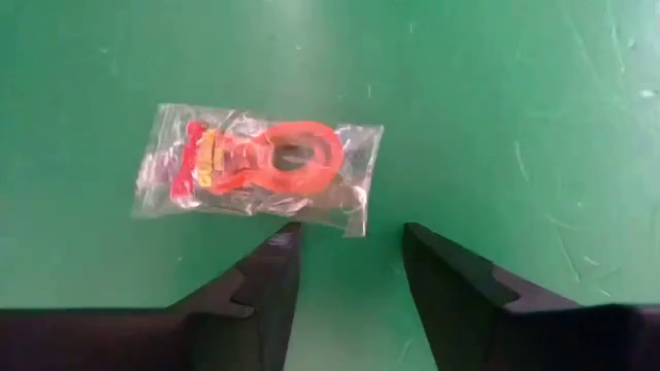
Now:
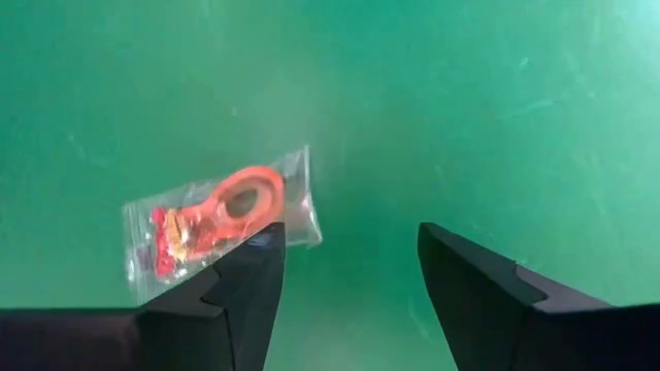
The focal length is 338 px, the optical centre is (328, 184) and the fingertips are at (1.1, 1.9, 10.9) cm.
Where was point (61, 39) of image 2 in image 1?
out of view
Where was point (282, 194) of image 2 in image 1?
[337, 166]
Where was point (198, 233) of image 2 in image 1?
[232, 168]
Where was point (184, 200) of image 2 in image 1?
[228, 125]
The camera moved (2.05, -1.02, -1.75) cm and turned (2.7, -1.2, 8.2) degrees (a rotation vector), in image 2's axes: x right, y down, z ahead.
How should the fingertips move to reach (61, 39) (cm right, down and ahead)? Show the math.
Same point in image 1: out of view, so can't triangulate
Depth: about 13.3 cm
Right of the camera: about -10.7 cm
Down from the camera: about -5.8 cm
From the fingertips = (right, down, depth) - fingertips = (-10.7, -5.8, 13.3) - (1.1, 1.9, 10.9) = (-11.8, -7.7, 2.4) cm
Would closing now pinch that exact spot? no
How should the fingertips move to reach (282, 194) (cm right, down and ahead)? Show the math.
Same point in image 1: (337, 166)
Lens distortion: small
Without the rotation = (337, 166) rotated by (-2.7, 1.2, -8.2) degrees = (343, 180)
Parallax in x = 343 - 282 = 61 px
Pixels from centre = 343 - 328 = 15 px
Depth = (focal length * move right - pixels from centre * move ahead) / parallax = (338 * 2.05 - 15 * (-1.75)) / 61 = (692.9 - (-26.25)) / 61 = 719.15 / 61 = 11.8 cm
Right of the camera = (x - centre x) * depth / focal length = (282 - 328) * 11.8 / 338 = -1.6 cm
Down from the camera = (y - centre y) * depth / focal length = (194 - 184) * 11.8 / 338 = 0.3 cm
From the fingertips = (right, down, depth) - fingertips = (-1.6, 0.3, 11.8) - (1.1, 1.9, 10.9) = (-2.7, -1.6, 0.9) cm
Would closing now pinch that exact spot? maybe
